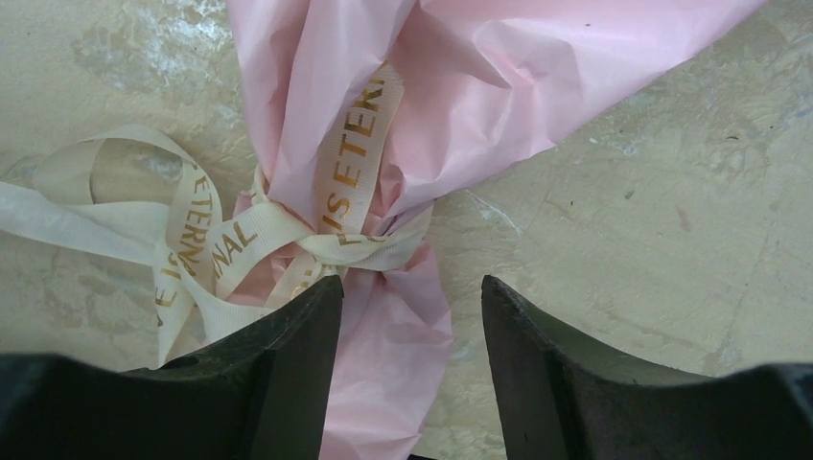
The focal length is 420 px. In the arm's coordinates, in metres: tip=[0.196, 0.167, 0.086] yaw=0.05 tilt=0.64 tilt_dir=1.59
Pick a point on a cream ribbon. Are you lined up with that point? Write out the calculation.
Cream ribbon: at (88, 230)
Spot straight below the gripper: (408, 290)
Gap right in the picture: about -0.166 m
Gap up in the picture: about 0.017 m
Picture right, in the arm's axes = (cos(yaw), sin(yaw)) = (cos(0.05), sin(0.05)) = (0.999, 0.050)
Picture up, in the arm's axes = (-sin(yaw), cos(yaw)) = (-0.050, 0.999)
Move = gap right * picture right + gap up * picture up = -0.166 * (0.999, 0.050) + 0.017 * (-0.050, 0.999) = (-0.167, 0.009) m
New position = tip + move = (0.196, 0.167) + (-0.167, 0.009) = (0.029, 0.176) m
Distance to move = sqrt((-0.167)^2 + 0.009^2) = 0.167 m
Lined up (within 0.02 m)? 0.167 >= 0.02, so no
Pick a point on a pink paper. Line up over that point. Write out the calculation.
Pink paper: at (515, 67)
Spot straight below the gripper: (408, 290)
Gap right in the picture: about 0.030 m
Gap up in the picture: about 0.078 m
Picture right, in the arm's axes = (cos(yaw), sin(yaw)) = (cos(0.05), sin(0.05)) = (0.999, 0.050)
Picture up, in the arm's axes = (-sin(yaw), cos(yaw)) = (-0.050, 0.999)
Move = gap right * picture right + gap up * picture up = 0.030 * (0.999, 0.050) + 0.078 * (-0.050, 0.999) = (0.026, 0.079) m
New position = tip + move = (0.196, 0.167) + (0.026, 0.079) = (0.222, 0.246) m
Distance to move = sqrt(0.026^2 + 0.079^2) = 0.083 m
Lined up before the move (within 0.02 m)? 0.083 >= 0.02, so no
